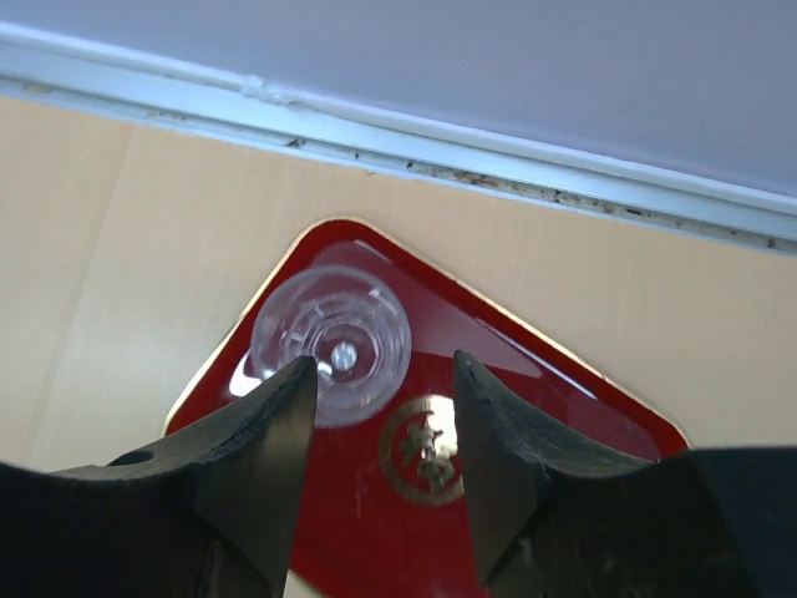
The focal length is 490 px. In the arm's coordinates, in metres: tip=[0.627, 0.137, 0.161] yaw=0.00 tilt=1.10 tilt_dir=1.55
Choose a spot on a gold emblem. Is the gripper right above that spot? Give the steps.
Gold emblem: at (419, 460)
Going straight down, the gripper lands at: (382, 387)
Error right in the image ≈ 0.019 m
Error up in the image ≈ -0.038 m
Image right, in the arm's axes = (cos(yaw), sin(yaw)) = (cos(0.00), sin(0.00)) = (1.000, 0.000)
Image up, in the arm's axes = (-sin(yaw), cos(yaw)) = (0.000, 1.000)
Move = error right × image right + error up × image up = 0.019 × (1.000, 0.000) + (-0.038) × (0.000, 1.000) = (0.019, -0.038) m
Goal = tip + move = (0.627, 0.137) + (0.019, -0.038) = (0.646, 0.099) m
Distance to move = √(0.019² + (-0.038)²) = 0.042 m
Lined up (within 0.02 m)? 0.042 ≥ 0.02, so no
